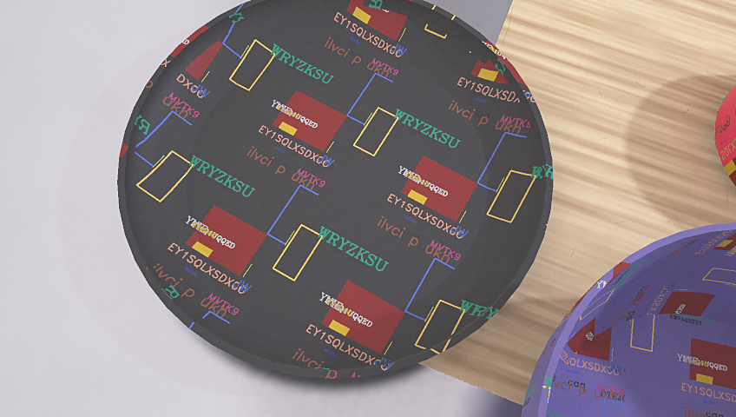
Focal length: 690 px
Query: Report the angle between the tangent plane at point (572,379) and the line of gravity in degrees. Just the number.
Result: 90
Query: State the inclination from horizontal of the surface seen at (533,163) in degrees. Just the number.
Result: 43
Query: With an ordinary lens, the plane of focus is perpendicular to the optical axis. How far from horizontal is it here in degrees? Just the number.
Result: 22
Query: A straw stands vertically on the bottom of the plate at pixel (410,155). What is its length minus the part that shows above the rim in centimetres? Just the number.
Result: 1.6
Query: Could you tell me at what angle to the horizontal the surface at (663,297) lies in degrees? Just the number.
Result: 68
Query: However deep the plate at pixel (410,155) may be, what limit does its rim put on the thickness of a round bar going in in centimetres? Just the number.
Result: 17.8
